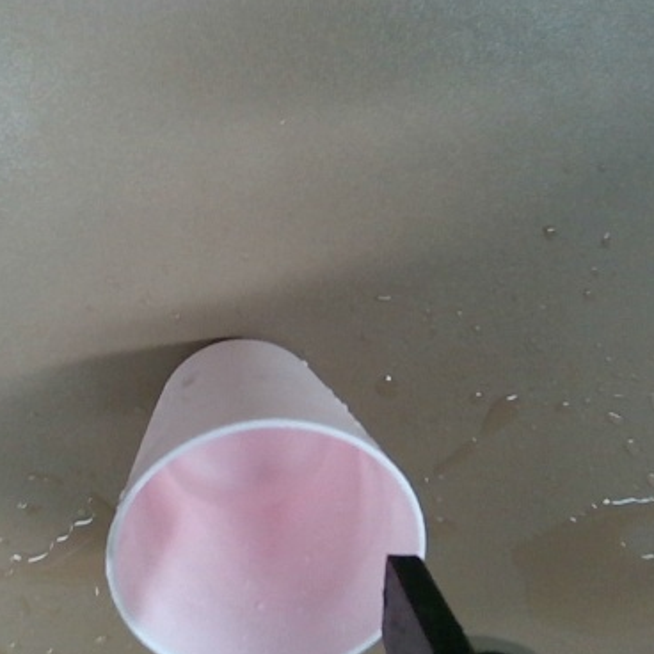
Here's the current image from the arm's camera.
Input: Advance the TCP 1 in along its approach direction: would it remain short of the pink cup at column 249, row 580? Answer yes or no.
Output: Yes
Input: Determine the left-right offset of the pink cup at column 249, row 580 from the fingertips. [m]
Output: Right 0.017 m
